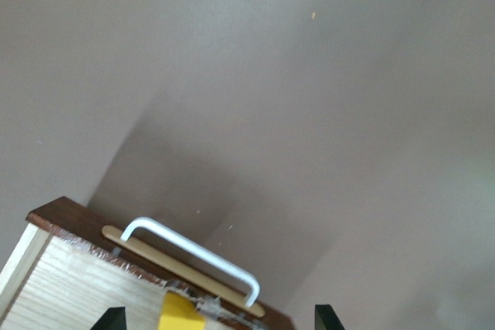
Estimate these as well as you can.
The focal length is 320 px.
What's the horizontal offset of the drawer near (66, 303) from the tool tip in this view in cm? A rough figure will do. Return JSON. Count right as positive. -> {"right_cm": -19}
How much reach is still needed along the approach axis to get level with the drawer near (66, 303) in cm? A rough figure will do. Return JSON. -> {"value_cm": 20}
If I'm looking through this camera, how far away is the block near (180, 327) in cm? A rough figure will do. Return JSON. -> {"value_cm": 34}
State whether the block near (180, 327) appears left or right of the gripper. Return JSON. -> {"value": "left"}
in gripper-cam coordinates, is the block near (180, 327) an up move or a down move? Return JSON. -> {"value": "down"}
